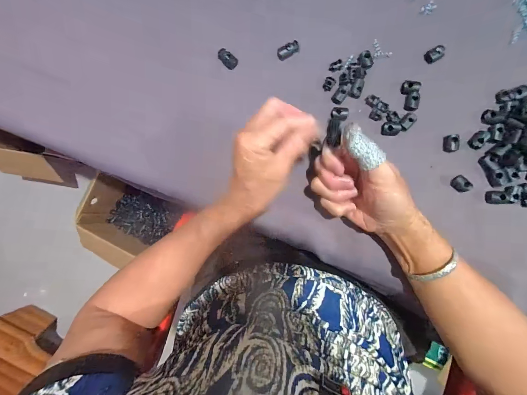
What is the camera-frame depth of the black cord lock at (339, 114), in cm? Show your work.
Edges: (330, 114), (348, 114)
True size across the line of sight ≈ 2.3 cm
Apparent size = 348 − 330 = 18 px
Focal length ≈ 250 px
Depth = focal length × true size ÷ apparent size = 250 × 2.3 ÷ 18 = 31.9 cm
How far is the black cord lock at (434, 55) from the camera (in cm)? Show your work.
Edges: (424, 60), (445, 48)
True size across the line of sight ≈ 3.0 cm
Apparent size = √((445 − 424)² + (60 − 48)²) = 24 px
Depth = focal length × true size ÷ apparent size = 250 × 3.0 ÷ 24 = 31.2 cm
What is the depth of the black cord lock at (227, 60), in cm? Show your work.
Edges: (218, 50), (235, 67)
True size across the line of sight ≈ 3.2 cm
Apparent size = √((235 − 218)² + (67 − 50)²) = 24 px
Depth = focal length × true size ÷ apparent size = 250 × 3.2 ÷ 24 = 33.3 cm
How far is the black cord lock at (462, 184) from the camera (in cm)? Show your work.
Edges: (453, 177), (469, 191)
True size across the line of sight ≈ 2.4 cm
Apparent size = √((469 − 453)² + (191 − 177)²) = 21 px
Depth = focal length × true size ÷ apparent size = 250 × 2.4 ÷ 21 = 28.6 cm
